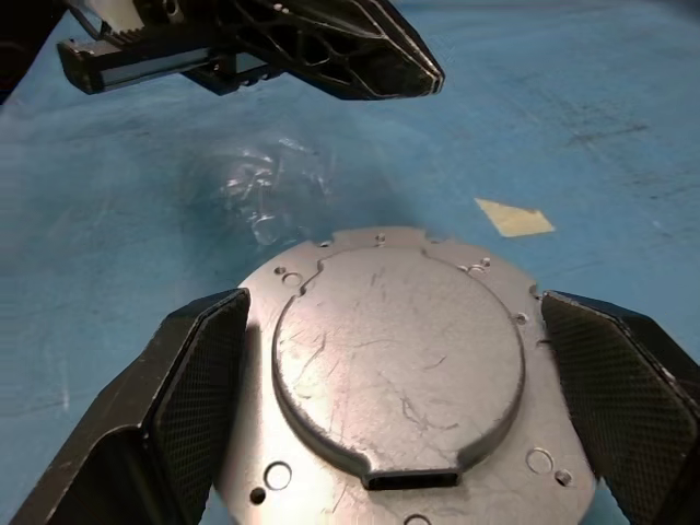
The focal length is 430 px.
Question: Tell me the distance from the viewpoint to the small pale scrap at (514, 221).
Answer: roughly 20 cm

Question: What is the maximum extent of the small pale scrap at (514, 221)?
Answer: roughly 3 cm

